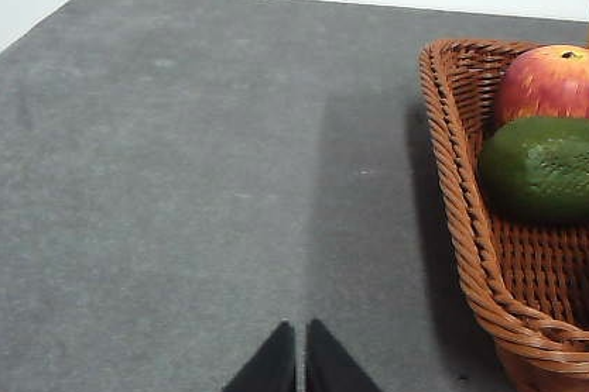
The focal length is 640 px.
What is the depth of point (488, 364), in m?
0.27
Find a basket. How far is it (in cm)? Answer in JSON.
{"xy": [524, 284], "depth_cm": 30.7}
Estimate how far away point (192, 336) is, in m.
0.28
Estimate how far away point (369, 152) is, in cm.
42.4
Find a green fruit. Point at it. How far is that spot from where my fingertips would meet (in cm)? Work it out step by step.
Where the fingertips would meet: pixel (306, 340), depth ~ 12.3 cm
Green fruit: pixel (550, 171), depth ~ 32.0 cm
Ahead = object depth - fingertip depth = 32.0 - 12.3 = 19.7 cm
Right of the fingertips ~ 12.2 cm
Down from the fingertips ~ -3.7 cm
Total distance = sqrt(ahead**2 + right**2 + down**2) = sqrt(19.7**2 + 12.2**2 + (-3.7)**2) = 23.5 cm
